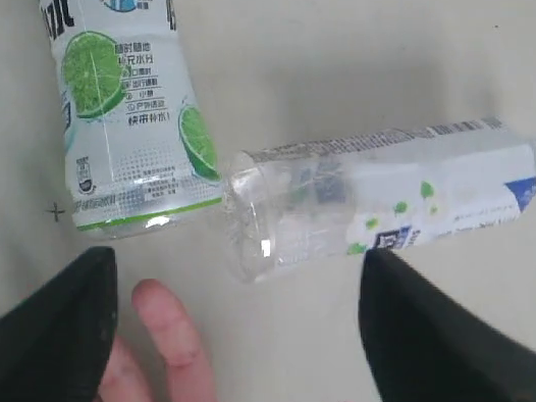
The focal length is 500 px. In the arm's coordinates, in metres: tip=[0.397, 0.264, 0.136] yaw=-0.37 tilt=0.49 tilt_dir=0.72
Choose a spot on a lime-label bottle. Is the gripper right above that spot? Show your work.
Lime-label bottle: pixel (121, 92)
Going straight down, the gripper lands at: (163, 226)
Gap right in the picture ≈ -0.027 m
Gap up in the picture ≈ 0.061 m
Picture right, in the arm's axes = (cos(yaw), sin(yaw)) = (cos(-0.37), sin(-0.37)) = (0.932, -0.362)
Picture up, in the arm's axes = (-sin(yaw), cos(yaw)) = (0.362, 0.932)
Move = gap right × picture right + gap up × picture up = -0.027 × (0.932, -0.362) + 0.061 × (0.362, 0.932) = (-0.003, 0.067) m
Goal = tip + move = (0.397, 0.264) + (-0.003, 0.067) = (0.394, 0.331) m
Distance to move = √((-0.003)² + 0.067²) = 0.067 m
Lined up (within 0.02 m)? 0.067 ≥ 0.02, so no
